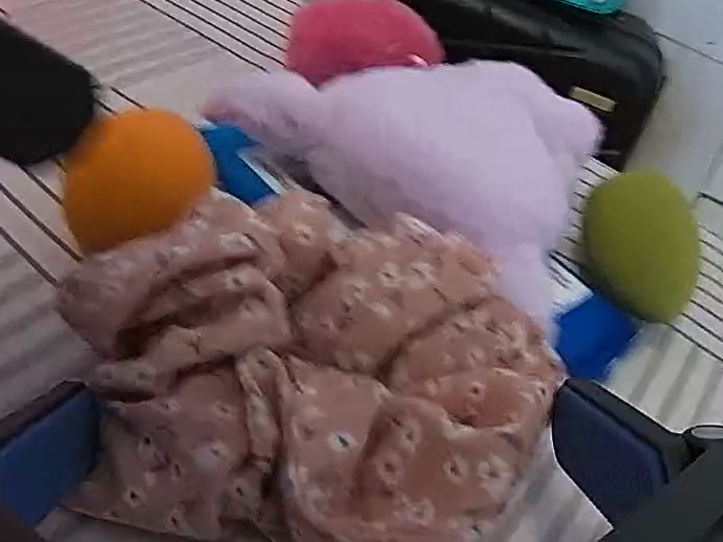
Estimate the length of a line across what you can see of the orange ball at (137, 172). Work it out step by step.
Actual size: about 3.9 cm
Endpoints: (64, 197), (208, 149)
Apparent size = sqrt((208 - 64)^2 + (197 - 149)^2) = 152 px
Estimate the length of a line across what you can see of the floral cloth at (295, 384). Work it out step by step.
Actual size: about 6.0 cm
Endpoints: (251, 525), (345, 227)
Apparent size = sqrt((345 - 251)^2 + (525 - 227)^2) = 312 px
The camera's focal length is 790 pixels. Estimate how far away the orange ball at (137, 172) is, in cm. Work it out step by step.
Depth = focal length * actual size / apparent size = 790 * 3.9 / 152 = 20.3 cm
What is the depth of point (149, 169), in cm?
18.7
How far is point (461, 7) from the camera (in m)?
0.855
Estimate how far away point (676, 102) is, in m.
1.011
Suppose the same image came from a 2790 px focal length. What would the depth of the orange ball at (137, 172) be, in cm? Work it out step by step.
Depth = focal length * actual size / apparent size = 2790 * 3.9 / 152 = 71.6 cm
